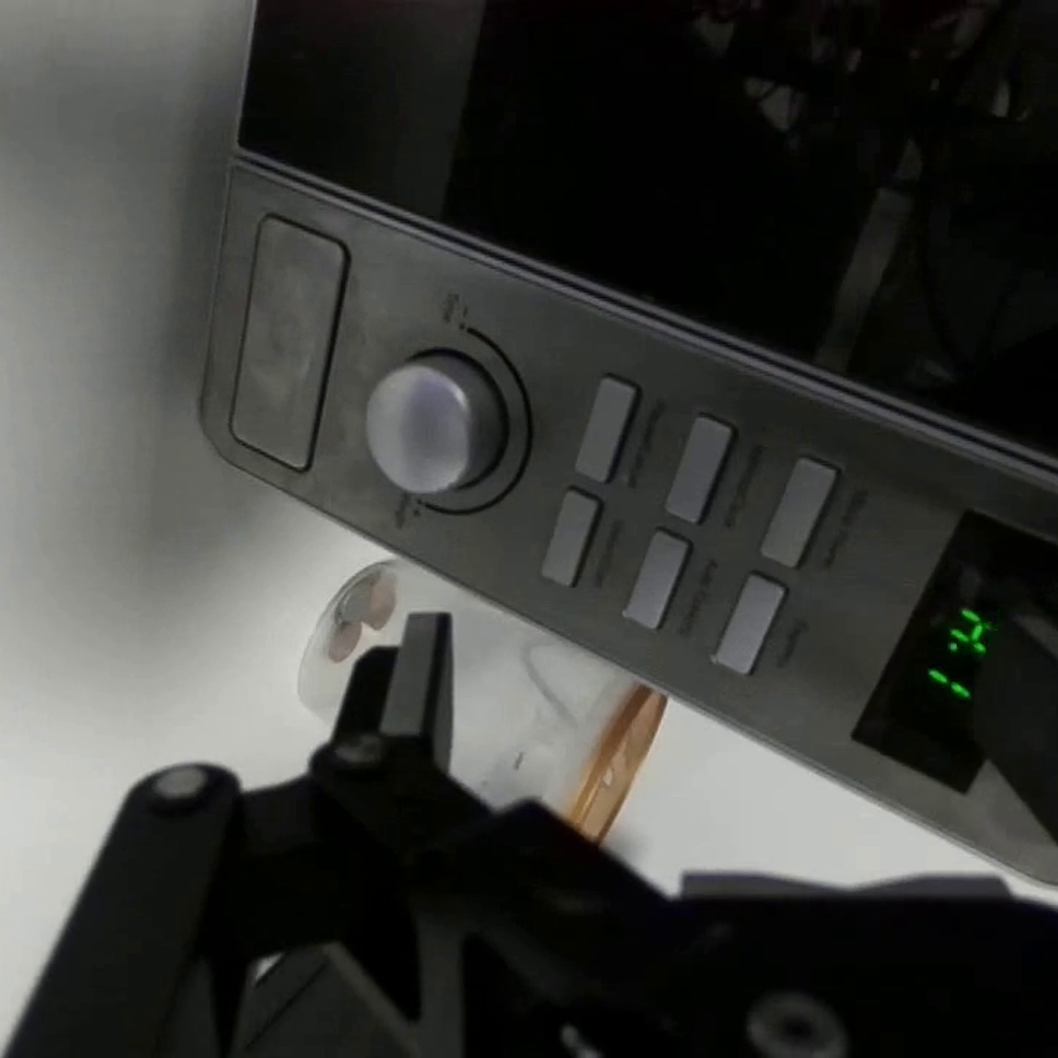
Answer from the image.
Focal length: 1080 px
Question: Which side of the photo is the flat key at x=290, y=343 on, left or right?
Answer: Left.

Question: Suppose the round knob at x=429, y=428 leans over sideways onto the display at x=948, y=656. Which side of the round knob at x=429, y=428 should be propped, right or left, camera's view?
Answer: Right.

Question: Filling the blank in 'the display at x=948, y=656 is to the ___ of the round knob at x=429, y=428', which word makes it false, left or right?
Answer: Left.

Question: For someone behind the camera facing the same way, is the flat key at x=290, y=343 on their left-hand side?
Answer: Yes.

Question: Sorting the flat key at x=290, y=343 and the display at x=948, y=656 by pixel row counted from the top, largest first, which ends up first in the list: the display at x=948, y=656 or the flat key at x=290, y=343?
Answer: The display.

